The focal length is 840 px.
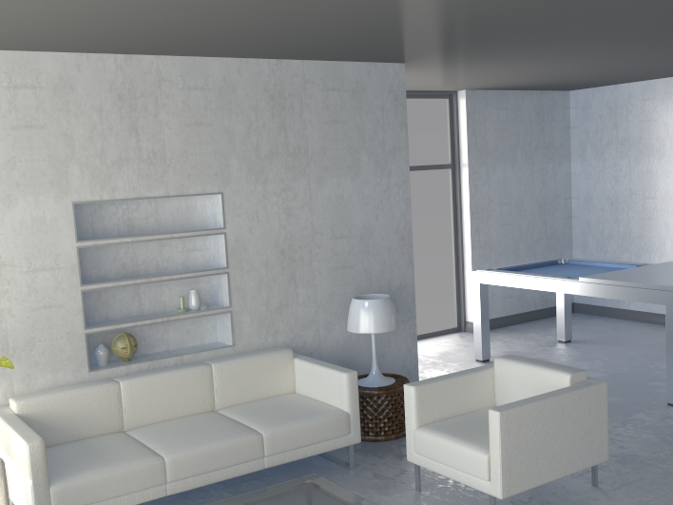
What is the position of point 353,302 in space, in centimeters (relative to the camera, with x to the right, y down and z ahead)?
(11, 33, 554)

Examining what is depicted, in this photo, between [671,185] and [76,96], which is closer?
[76,96]

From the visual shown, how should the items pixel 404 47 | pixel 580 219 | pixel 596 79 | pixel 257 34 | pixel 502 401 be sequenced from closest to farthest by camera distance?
pixel 257 34 → pixel 502 401 → pixel 404 47 → pixel 596 79 → pixel 580 219

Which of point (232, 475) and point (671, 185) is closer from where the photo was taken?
point (232, 475)

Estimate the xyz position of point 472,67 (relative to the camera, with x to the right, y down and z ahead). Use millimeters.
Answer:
(1051, -1425, 6514)

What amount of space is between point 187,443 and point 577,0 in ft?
9.71

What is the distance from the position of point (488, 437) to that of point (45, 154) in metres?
2.85

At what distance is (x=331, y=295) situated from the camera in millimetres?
5816

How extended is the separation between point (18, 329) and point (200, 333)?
120 centimetres

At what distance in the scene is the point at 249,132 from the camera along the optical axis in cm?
542

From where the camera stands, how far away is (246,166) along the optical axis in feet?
17.8

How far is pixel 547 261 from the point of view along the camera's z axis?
7.80 meters

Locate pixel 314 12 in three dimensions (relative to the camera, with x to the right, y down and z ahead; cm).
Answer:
(-10, -111, 395)

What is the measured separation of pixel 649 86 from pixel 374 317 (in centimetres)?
473

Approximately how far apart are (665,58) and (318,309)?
134 inches

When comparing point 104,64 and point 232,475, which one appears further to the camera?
point 104,64

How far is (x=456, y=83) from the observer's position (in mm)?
7770

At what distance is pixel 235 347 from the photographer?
214 inches

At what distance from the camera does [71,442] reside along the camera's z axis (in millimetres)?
4618

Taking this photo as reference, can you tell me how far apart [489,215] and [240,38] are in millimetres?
4774

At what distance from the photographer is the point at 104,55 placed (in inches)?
193

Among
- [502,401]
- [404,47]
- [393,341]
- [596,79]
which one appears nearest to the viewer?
[502,401]

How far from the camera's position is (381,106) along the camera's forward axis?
19.6 feet
